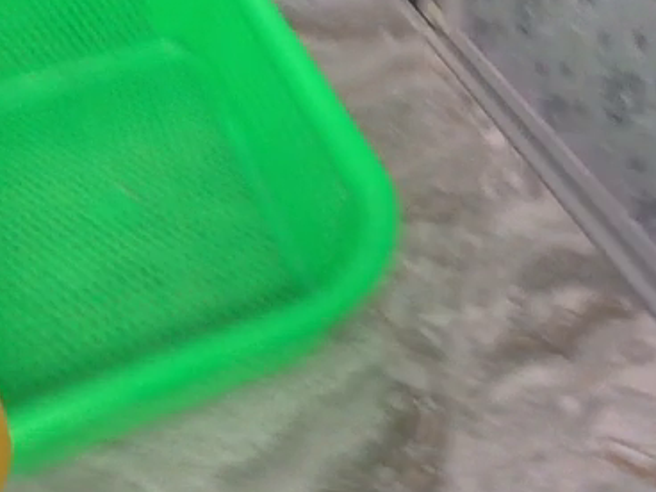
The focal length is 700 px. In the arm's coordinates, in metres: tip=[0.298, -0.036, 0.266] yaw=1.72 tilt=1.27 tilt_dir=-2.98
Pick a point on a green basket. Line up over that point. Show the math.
Green basket: at (95, 195)
Where the gripper would land: below the picture
Offset right in the picture ~ -0.174 m
Offset up in the picture ~ 0.273 m
Picture right, in the arm's axes = (cos(yaw), sin(yaw)) = (cos(1.72), sin(1.72)) = (-0.149, 0.989)
Picture up, in the arm's axes = (-sin(yaw), cos(yaw)) = (-0.989, -0.149)
Move = offset right * picture right + offset up * picture up = -0.174 * (-0.149, 0.989) + 0.273 * (-0.989, -0.149) = (-0.244, -0.213) m
Target = tip + move = (0.298, -0.036) + (-0.244, -0.213) = (0.054, -0.249) m
Length of the move = sqrt((-0.244)**2 + (-0.213)**2) = 0.324 m
Lined up before the move (within 0.02 m)? 0.324 >= 0.02, so no
